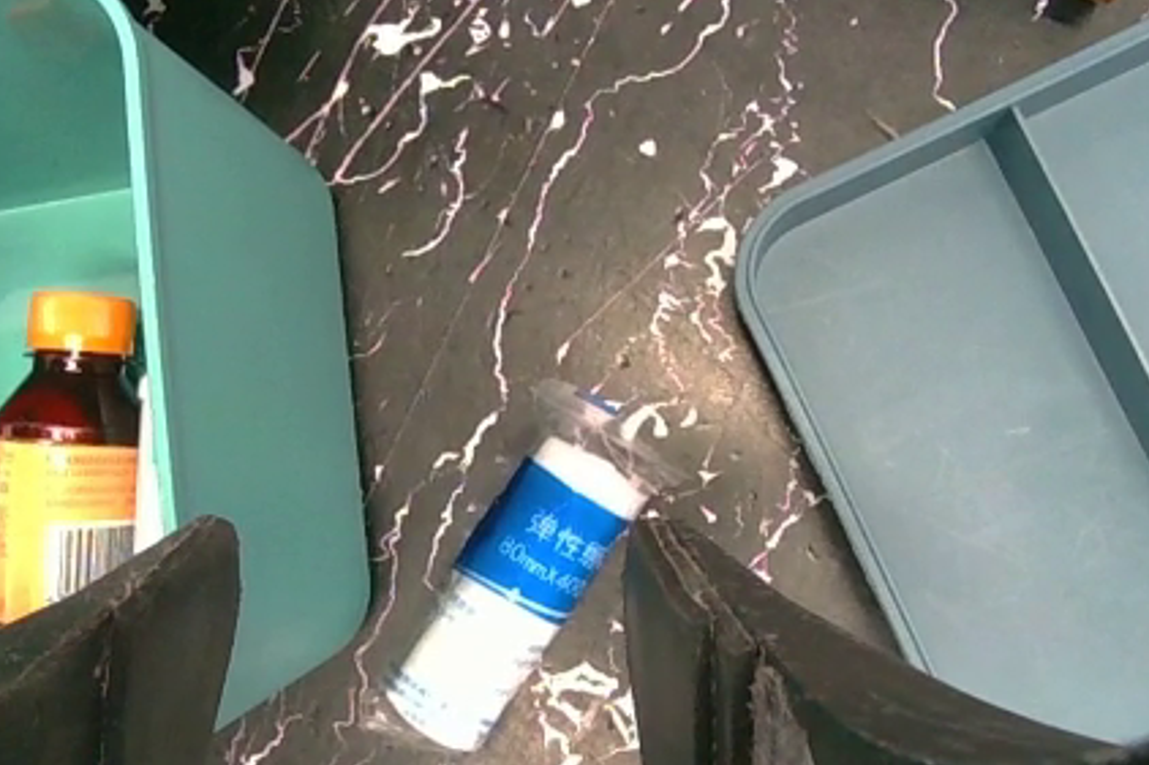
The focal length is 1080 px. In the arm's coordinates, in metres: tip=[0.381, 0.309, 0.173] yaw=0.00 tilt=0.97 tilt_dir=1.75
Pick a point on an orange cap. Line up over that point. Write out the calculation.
Orange cap: at (69, 322)
Where the gripper would land: (562, 515)
Offset right in the picture: about -0.133 m
Offset up in the picture: about 0.051 m
Picture right, in the arm's axes = (cos(yaw), sin(yaw)) = (cos(0.00), sin(0.00)) = (1.000, 0.000)
Picture up, in the arm's axes = (-sin(yaw), cos(yaw)) = (0.000, 1.000)
Move = offset right * picture right + offset up * picture up = -0.133 * (1.000, 0.000) + 0.051 * (0.000, 1.000) = (-0.133, 0.051) m
Goal = tip + move = (0.381, 0.309) + (-0.133, 0.051) = (0.248, 0.360) m
Length of the move = sqrt((-0.133)^2 + 0.051^2) = 0.142 m
Lined up already (within 0.02 m)? 0.142 >= 0.02, so no
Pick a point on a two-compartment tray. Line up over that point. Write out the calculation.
Two-compartment tray: at (1057, 325)
Where the gripper would land: (562, 515)
Offset right in the picture: about 0.124 m
Offset up in the picture: about 0.048 m
Picture right, in the arm's axes = (cos(yaw), sin(yaw)) = (cos(0.00), sin(0.00)) = (1.000, 0.000)
Picture up, in the arm's axes = (-sin(yaw), cos(yaw)) = (0.000, 1.000)
Move = offset right * picture right + offset up * picture up = 0.124 * (1.000, 0.000) + 0.048 * (0.000, 1.000) = (0.124, 0.048) m
Goal = tip + move = (0.381, 0.309) + (0.124, 0.048) = (0.505, 0.357) m
Length of the move = sqrt(0.124^2 + 0.048^2) = 0.133 m
Lined up already (within 0.02 m)? 0.133 >= 0.02, so no
